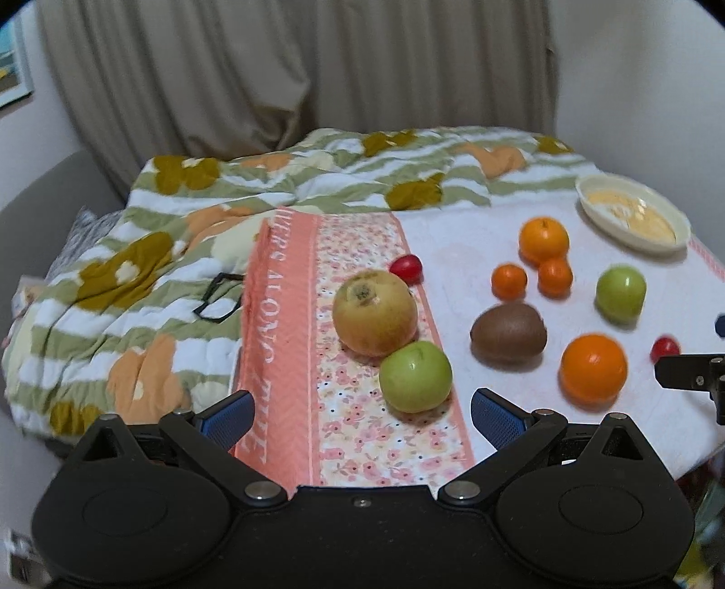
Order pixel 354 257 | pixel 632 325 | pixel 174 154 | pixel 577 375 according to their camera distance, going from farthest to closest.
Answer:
pixel 174 154
pixel 354 257
pixel 632 325
pixel 577 375

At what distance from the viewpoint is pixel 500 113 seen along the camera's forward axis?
4.365ft

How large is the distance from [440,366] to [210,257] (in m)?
0.674

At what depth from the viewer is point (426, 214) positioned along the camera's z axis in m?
0.444

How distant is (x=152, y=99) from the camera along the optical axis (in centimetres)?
99.7

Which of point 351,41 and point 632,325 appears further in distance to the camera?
point 351,41

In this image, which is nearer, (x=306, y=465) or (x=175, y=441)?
(x=175, y=441)

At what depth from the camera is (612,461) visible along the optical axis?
2.38 inches

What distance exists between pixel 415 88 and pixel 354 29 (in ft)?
1.259

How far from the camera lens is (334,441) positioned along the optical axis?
241 millimetres

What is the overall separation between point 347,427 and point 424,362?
7.8cm

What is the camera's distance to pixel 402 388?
0.737 ft

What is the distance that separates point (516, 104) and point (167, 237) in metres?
1.581

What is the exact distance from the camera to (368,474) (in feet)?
0.721

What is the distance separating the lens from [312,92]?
1.178 meters

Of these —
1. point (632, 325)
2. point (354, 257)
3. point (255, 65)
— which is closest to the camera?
point (632, 325)

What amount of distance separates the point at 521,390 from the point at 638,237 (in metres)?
0.272

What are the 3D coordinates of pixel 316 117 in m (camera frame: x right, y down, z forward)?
(-0.201, -0.853, 1.266)

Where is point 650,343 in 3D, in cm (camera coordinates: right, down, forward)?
(28.3, 2.7, 24.4)

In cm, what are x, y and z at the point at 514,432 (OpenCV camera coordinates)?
(5.2, 4.0, 10.4)

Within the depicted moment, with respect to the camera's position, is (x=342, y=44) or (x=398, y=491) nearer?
(x=398, y=491)

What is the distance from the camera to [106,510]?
0.043 meters

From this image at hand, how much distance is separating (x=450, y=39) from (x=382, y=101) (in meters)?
0.430
